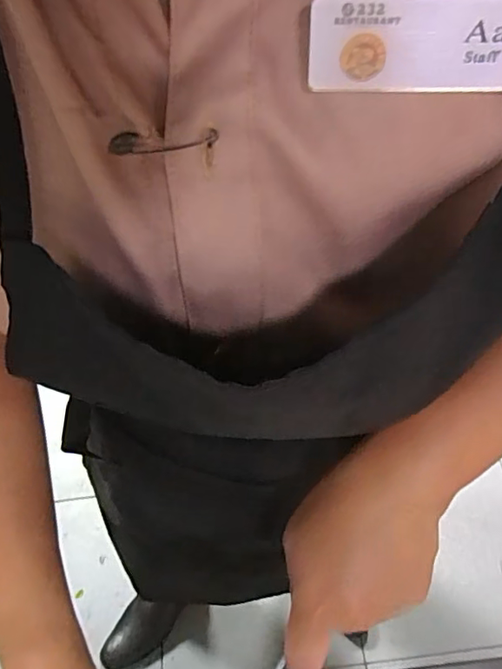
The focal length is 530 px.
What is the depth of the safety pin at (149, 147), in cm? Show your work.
Opposite edges: (108, 144), (218, 138)
Actual size ≈ 3.6 cm
Size in pixels = √((218 - 108)² + (144 - 138)²) = 110 px
Depth = focal length × actual size / size in pixels = 530 × 3.6 / 110 = 17.3 cm
